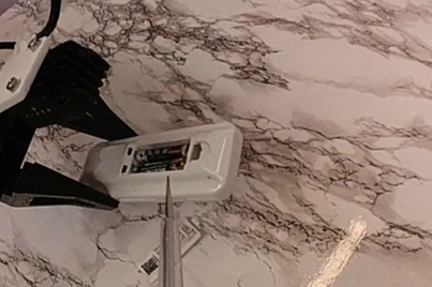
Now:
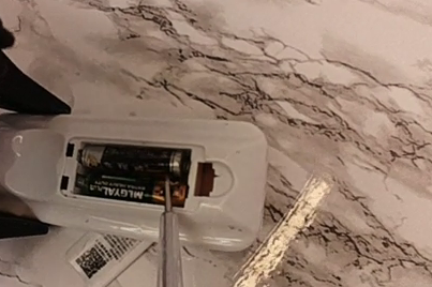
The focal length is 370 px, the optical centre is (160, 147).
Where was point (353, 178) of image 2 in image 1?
[305, 194]
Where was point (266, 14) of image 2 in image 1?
[258, 100]
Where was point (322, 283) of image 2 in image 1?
[286, 251]
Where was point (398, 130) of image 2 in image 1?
[336, 165]
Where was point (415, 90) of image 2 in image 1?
[350, 139]
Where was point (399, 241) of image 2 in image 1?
[333, 228]
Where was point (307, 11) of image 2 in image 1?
[284, 95]
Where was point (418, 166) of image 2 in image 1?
[348, 185]
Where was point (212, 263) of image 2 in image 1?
[226, 243]
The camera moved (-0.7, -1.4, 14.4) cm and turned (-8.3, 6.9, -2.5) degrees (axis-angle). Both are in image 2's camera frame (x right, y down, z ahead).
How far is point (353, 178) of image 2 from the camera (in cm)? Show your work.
Same point in image 1: (305, 194)
Lens distortion: too large to triangulate
Depth ≈ 15.3 cm
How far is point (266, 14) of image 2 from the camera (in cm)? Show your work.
Same point in image 1: (258, 100)
Lens distortion: too large to triangulate
Depth ≈ 20.4 cm
